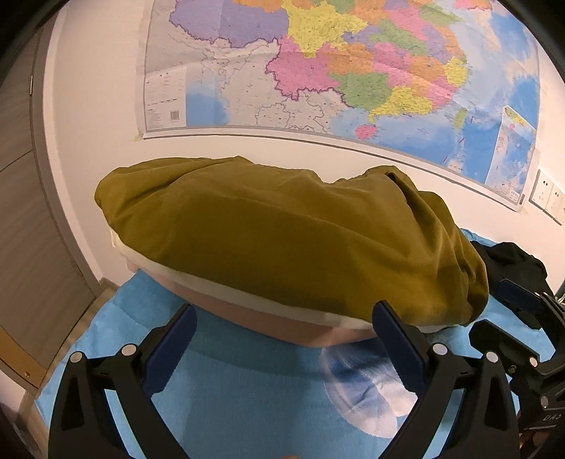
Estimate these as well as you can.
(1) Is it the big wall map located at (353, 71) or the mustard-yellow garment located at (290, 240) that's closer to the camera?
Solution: The mustard-yellow garment.
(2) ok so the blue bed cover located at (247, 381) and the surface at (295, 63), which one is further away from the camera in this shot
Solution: The surface at (295, 63).
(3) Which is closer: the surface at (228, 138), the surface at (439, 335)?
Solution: The surface at (439, 335).
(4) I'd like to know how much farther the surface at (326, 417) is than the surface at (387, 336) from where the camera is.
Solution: 6.5 centimetres.
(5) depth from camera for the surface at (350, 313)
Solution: 16.2 centimetres.
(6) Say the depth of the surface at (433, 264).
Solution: 15.6 centimetres.
